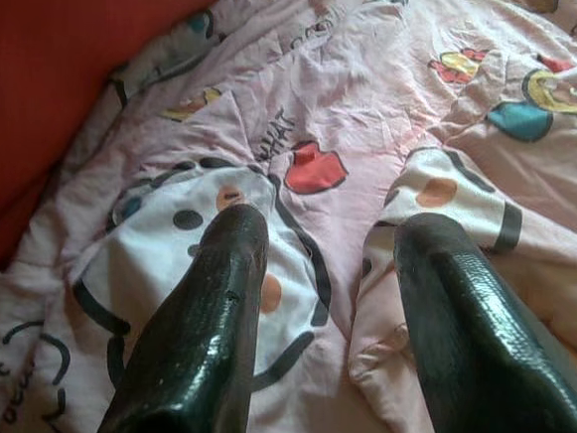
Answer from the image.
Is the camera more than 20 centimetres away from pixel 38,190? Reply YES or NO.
YES.
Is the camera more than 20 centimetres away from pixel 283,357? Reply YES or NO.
YES.
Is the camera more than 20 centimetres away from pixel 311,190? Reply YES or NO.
YES.
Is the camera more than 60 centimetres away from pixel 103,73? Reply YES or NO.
NO.
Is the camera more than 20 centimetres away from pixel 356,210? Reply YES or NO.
YES.
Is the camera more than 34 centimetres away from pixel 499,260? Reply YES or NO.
NO.
